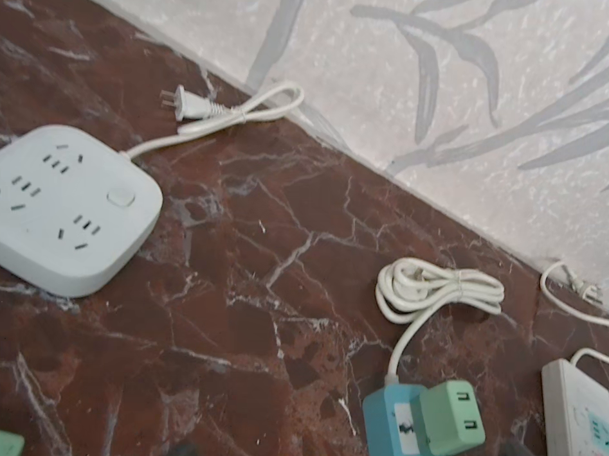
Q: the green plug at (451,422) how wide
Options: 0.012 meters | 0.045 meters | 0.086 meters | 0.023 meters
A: 0.045 meters
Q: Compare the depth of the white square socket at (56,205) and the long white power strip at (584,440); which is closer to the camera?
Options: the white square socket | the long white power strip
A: the white square socket
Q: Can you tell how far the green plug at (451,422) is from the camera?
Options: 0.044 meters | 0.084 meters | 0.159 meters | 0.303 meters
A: 0.303 meters
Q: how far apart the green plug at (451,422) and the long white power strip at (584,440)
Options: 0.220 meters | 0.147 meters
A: 0.220 meters
